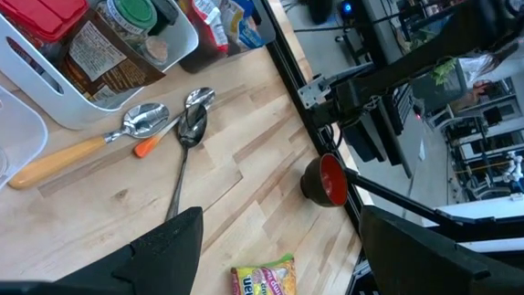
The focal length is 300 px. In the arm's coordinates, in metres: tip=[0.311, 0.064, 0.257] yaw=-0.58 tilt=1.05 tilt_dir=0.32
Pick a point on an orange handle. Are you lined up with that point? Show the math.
Orange handle: at (63, 158)
Going straight down, the gripper lands at: (58, 262)
Error right in the image ≈ -0.021 m
Error up in the image ≈ 0.101 m
Image right, in the arm's axes = (cos(yaw), sin(yaw)) = (cos(-0.58), sin(-0.58)) = (0.836, -0.548)
Image up, in the arm's axes = (-sin(yaw), cos(yaw)) = (0.548, 0.836)
Move = error right × image right + error up × image up = -0.021 × (0.836, -0.548) + 0.101 × (0.548, 0.836) = (0.038, 0.096) m
Goal = tip + move = (0.311, 0.064) + (0.038, 0.096) = (0.349, 0.160) m
Distance to move = √(0.038² + 0.096²) = 0.103 m
Lined up (within 0.02 m)? 0.103 ≥ 0.02, so no
